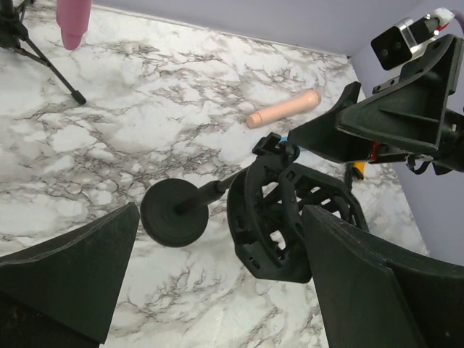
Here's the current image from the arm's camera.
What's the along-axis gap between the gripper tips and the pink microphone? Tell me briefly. About 9.6 inches along the axis.
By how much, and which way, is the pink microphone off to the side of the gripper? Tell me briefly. 6.5 inches left, roughly.
